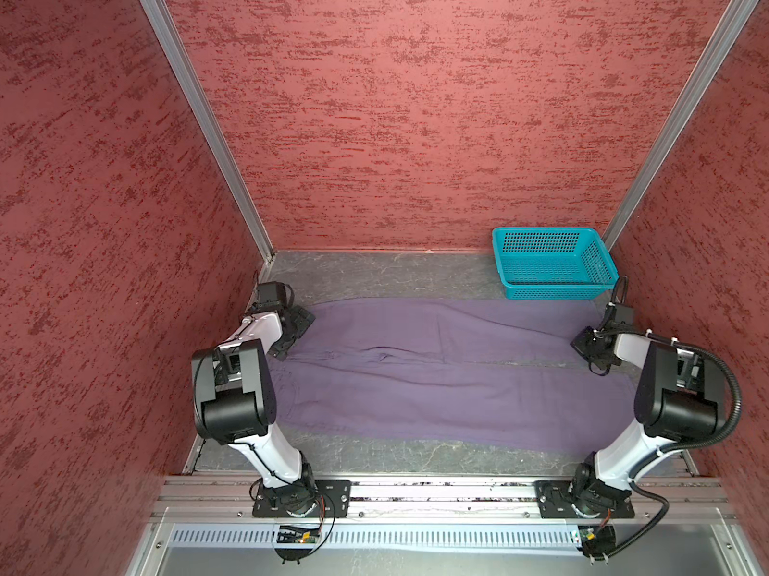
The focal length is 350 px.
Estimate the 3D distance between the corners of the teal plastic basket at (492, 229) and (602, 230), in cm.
37.2
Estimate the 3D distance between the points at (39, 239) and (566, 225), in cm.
125.9
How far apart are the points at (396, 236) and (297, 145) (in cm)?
42.8
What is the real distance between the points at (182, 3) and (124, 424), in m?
0.861
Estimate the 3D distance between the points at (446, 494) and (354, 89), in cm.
97.1
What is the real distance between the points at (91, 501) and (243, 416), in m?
0.395
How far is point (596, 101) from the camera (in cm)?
87.2
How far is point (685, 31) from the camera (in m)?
0.762
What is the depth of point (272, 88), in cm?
84.4
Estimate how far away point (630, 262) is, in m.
1.113
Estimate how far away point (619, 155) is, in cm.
98.5
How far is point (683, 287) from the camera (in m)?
0.889
